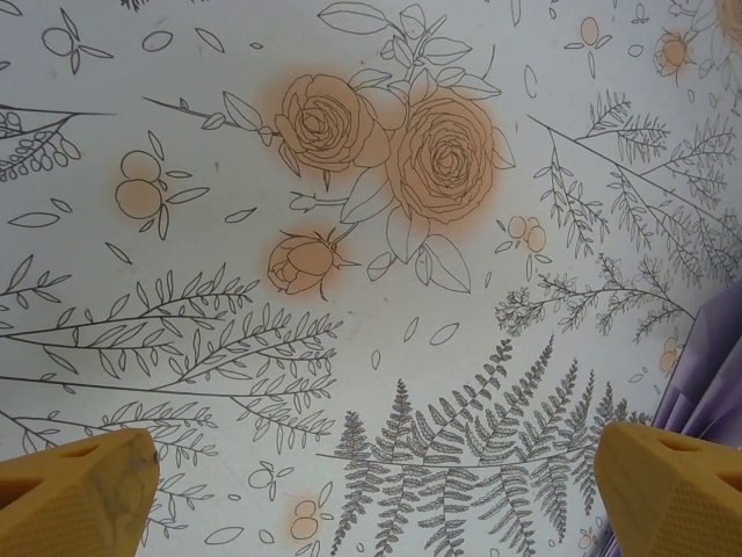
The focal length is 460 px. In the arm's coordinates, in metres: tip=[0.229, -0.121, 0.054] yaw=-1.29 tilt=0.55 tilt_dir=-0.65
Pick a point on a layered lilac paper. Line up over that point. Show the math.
Layered lilac paper: pixel (702, 400)
Spot straight below the gripper: (305, 378)
Offset right in the image ~ 0.205 m
Offset up in the image ~ -0.047 m
Image right, in the arm's axes = (cos(yaw), sin(yaw)) = (cos(-1.29), sin(-1.29)) = (0.277, -0.961)
Image up, in the arm's axes = (-sin(yaw), cos(yaw)) = (0.961, 0.277)
Move = offset right * image right + offset up * image up = 0.205 * (0.277, -0.961) + (-0.047) * (0.961, 0.277) = (0.012, -0.210) m
Goal = tip + move = (0.229, -0.121) + (0.012, -0.210) = (0.241, -0.331) m
Length of the move = sqrt(0.012**2 + (-0.210)**2) = 0.210 m
Lined up to begin with (within 0.02 m)? 0.210 >= 0.02, so no
